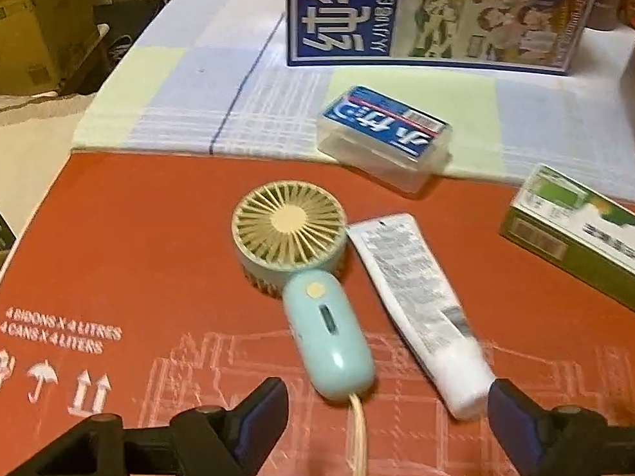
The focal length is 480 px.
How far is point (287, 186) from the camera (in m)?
0.273
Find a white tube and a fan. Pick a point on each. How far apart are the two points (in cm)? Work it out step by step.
White tube: at (410, 283), depth ≈ 27.0 cm
Fan: at (289, 226), depth ≈ 25.6 cm
Difference across the image ≈ 7.3 cm
Depth difference = 27.0 − 25.6 = 1.4 cm
Straight-line distance = √(difference across the image² + depth difference²) = √(7.3² + 1.4²) = 7.4 cm
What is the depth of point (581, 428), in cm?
8.9
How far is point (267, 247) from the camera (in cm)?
24.6
